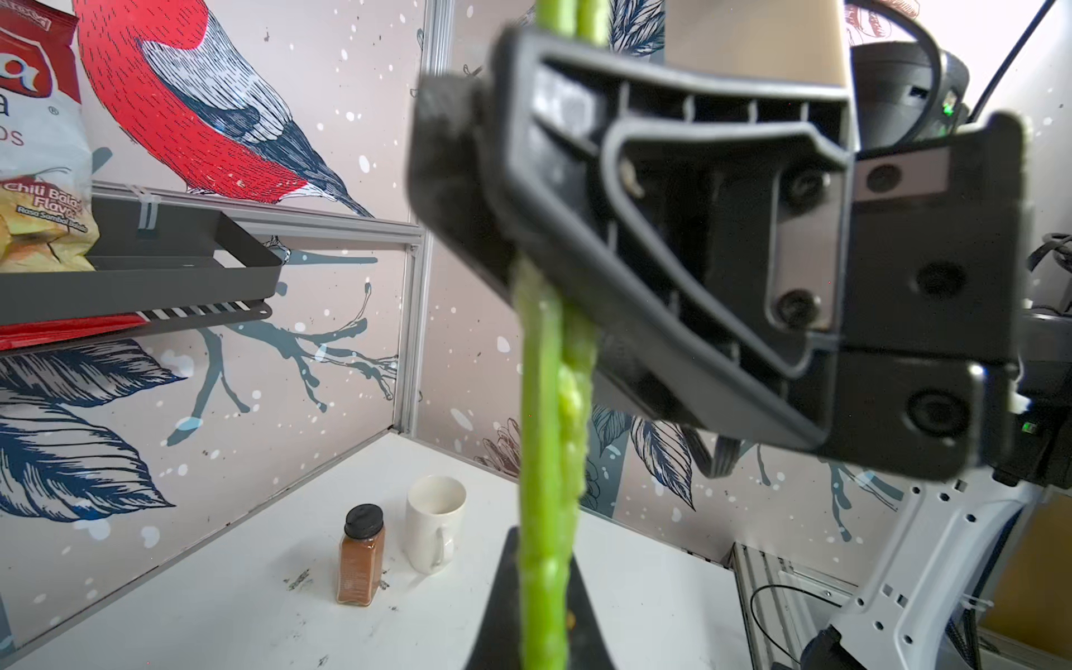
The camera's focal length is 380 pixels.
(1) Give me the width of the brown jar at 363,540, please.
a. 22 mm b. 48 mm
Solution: b.
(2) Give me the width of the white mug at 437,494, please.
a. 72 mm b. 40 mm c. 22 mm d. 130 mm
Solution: a.
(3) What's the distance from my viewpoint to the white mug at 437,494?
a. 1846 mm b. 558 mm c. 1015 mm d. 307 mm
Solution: b.
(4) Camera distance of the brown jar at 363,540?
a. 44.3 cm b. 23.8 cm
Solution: a.
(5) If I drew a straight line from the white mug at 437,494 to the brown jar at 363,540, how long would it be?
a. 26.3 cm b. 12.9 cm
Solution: b.
